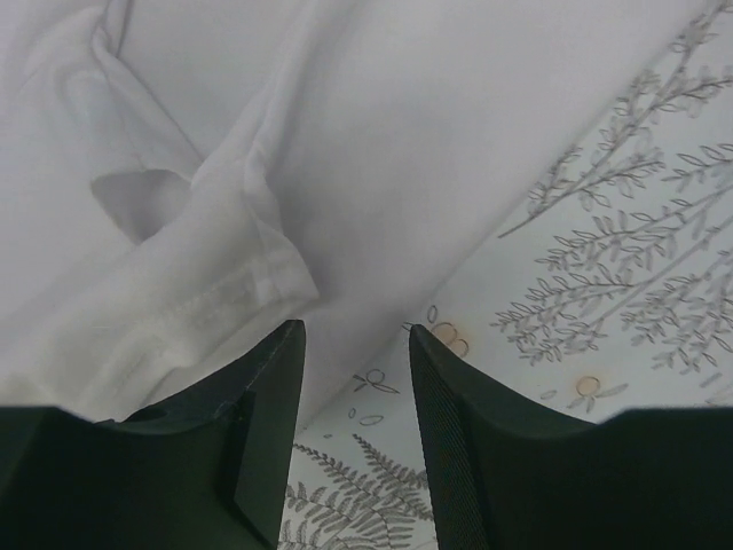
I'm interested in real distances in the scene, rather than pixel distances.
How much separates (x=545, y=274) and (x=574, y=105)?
54 mm

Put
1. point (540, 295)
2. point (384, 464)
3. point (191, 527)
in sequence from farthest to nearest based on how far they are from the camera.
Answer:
point (384, 464)
point (540, 295)
point (191, 527)

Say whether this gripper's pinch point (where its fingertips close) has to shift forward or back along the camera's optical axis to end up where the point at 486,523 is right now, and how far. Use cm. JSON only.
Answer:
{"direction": "back", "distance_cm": 8.5}

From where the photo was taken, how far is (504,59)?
5.13 inches

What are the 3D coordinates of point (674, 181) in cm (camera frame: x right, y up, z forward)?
(9.9, 3.0, 13.8)

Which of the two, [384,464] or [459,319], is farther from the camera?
[384,464]

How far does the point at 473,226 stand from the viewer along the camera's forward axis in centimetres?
14.9

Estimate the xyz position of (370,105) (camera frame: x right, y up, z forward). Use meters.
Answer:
(0.004, 0.053, 0.138)

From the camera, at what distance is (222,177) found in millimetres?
133

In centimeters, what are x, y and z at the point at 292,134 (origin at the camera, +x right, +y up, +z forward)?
(-2.1, 4.6, 14.4)

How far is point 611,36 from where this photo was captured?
0.413 feet

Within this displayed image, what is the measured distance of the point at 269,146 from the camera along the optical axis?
0.473ft

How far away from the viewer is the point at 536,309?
0.518ft

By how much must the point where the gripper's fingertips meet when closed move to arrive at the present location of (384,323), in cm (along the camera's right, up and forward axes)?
(1.1, 0.2, 1.6)

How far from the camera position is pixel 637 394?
0.167 meters

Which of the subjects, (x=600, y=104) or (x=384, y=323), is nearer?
(x=600, y=104)

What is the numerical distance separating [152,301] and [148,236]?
0.084 feet

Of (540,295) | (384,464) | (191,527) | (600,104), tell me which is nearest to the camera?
(191,527)

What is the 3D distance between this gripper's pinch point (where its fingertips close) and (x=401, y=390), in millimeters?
40

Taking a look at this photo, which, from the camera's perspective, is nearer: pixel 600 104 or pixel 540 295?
pixel 600 104

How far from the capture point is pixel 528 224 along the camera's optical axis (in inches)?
5.80

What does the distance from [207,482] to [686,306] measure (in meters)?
0.164

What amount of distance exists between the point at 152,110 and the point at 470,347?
136 millimetres

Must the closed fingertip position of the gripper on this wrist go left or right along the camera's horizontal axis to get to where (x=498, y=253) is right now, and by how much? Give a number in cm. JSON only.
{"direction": "right", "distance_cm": 4.9}

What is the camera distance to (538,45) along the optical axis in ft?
0.421

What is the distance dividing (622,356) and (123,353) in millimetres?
173

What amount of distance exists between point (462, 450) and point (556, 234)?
10.1 centimetres
